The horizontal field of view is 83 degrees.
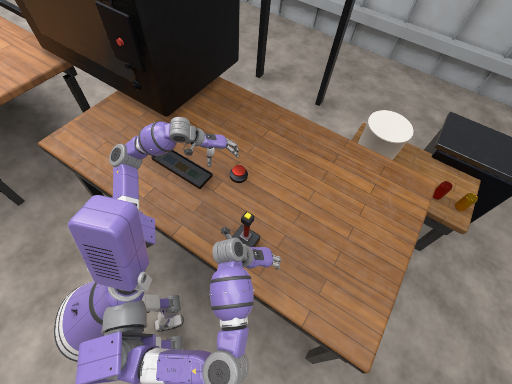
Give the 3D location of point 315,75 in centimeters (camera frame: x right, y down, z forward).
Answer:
(73.0, -142.9, 353.9)

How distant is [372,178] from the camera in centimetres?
163.1

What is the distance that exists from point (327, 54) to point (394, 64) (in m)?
0.885

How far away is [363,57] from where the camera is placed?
12.552ft

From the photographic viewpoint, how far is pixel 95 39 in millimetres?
1574

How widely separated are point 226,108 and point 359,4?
9.549 ft

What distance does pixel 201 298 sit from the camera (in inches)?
79.81

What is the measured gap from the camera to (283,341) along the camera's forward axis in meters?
1.913

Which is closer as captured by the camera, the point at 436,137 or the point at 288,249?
the point at 288,249

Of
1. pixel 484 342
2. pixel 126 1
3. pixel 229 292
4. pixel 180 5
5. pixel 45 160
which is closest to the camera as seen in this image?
pixel 229 292

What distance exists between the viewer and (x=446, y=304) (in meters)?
2.118

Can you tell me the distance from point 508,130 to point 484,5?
1.344 m

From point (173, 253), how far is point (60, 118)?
190.7 cm

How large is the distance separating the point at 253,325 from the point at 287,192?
1.009 meters

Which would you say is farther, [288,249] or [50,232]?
[50,232]

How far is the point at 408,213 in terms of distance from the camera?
1519 millimetres

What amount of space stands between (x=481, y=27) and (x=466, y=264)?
8.542 feet

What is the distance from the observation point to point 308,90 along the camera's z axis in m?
3.371

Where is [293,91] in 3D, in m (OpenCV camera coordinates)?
(0.434, -1.164, 3.342)

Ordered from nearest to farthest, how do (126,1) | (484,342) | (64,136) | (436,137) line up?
(126,1) → (64,136) → (484,342) → (436,137)

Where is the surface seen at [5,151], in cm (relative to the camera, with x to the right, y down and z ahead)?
(-226.3, -36.6, 260.7)

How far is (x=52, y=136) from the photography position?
1644 mm
